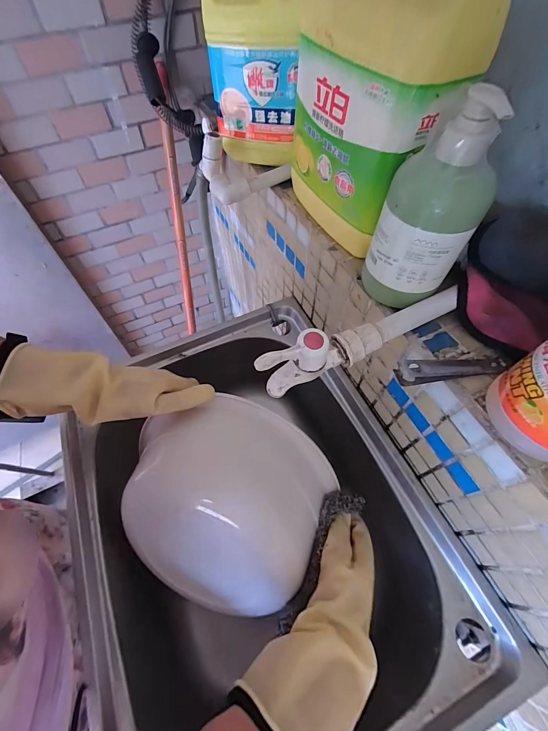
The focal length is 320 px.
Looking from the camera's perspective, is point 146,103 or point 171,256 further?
point 171,256

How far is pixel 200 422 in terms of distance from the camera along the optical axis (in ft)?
1.31

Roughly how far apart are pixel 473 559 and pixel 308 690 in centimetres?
21.4

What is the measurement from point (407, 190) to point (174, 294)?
2.813ft

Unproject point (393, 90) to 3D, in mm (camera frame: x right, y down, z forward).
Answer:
(88, -206, 222)

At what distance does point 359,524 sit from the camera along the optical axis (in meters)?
0.42

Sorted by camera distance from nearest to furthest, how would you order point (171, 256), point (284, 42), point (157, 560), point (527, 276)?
point (527, 276), point (284, 42), point (157, 560), point (171, 256)

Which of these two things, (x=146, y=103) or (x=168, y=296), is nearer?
(x=146, y=103)

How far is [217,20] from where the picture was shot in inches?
12.75

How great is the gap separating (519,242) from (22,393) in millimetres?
485

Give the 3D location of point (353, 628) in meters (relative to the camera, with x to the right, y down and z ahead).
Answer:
(0.068, 0.233, 0.334)

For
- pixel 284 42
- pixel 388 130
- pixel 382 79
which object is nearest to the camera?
pixel 382 79

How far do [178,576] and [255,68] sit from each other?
63.1 cm

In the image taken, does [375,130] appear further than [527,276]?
No

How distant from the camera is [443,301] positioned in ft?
1.01

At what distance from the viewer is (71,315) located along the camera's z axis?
2.579ft

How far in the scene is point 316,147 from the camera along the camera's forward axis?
322 millimetres

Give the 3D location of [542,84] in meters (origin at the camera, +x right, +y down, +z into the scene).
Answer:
(0.233, -0.248, 0.271)

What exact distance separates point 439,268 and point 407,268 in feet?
0.08

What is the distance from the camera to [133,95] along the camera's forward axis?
20.40 inches

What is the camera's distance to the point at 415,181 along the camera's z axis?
243 millimetres

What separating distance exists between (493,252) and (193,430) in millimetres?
361

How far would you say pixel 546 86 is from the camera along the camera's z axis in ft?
0.88
